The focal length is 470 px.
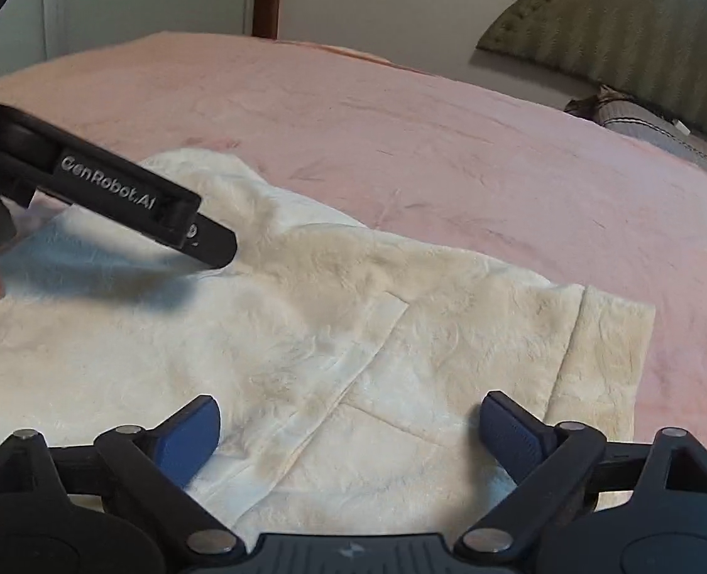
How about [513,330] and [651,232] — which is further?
[651,232]

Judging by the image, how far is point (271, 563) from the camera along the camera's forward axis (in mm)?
54

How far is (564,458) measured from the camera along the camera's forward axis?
8.0cm

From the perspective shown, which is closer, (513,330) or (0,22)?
(513,330)

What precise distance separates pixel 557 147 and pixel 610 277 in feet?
0.75

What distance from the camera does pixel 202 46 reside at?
2.019 ft

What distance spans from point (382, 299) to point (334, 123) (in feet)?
0.88

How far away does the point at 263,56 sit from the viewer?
0.58m

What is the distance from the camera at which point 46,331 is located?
15.3 centimetres

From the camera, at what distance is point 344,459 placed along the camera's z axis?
5.25 inches

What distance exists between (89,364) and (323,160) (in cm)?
23.4

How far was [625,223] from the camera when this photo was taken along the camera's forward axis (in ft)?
1.06

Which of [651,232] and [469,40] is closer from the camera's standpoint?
[651,232]

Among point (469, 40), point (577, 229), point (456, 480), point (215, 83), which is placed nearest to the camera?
point (456, 480)

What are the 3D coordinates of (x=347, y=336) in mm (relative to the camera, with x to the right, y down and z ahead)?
(-2, 18, 170)

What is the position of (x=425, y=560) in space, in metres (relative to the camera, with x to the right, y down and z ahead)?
(0.010, 0.036, 0.054)

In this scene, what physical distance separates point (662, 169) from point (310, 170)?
421 millimetres

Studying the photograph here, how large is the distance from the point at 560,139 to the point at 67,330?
1.595ft

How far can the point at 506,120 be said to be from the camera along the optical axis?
0.48 meters

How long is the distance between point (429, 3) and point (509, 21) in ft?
0.85

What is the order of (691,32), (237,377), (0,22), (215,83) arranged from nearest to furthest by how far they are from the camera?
(237,377)
(215,83)
(0,22)
(691,32)

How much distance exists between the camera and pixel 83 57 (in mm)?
569

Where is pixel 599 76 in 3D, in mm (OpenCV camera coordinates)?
(703, -613, 1118)
